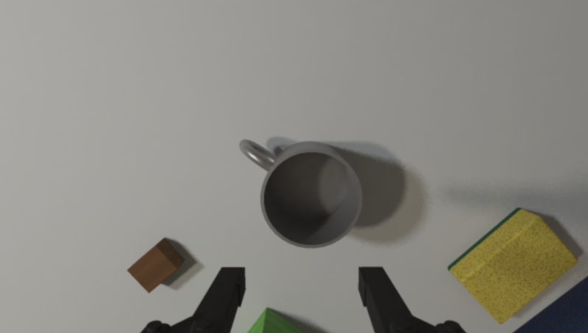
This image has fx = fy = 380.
Let me know the depth of the spot at column 118, row 240. Measure in millimeters.
=> 419
Let me know the depth of the spot at column 569, row 26. Measure in millimeters.
=> 382
Let me know the depth of the mug at pixel column 307, row 193. Measure in millimeters.
=> 405
Let me know the depth of the sponge at pixel column 512, row 264. Measure in millimeters.
=> 379
Let me know the depth of the spot at column 395, row 1. Measure in millimeters.
=> 380
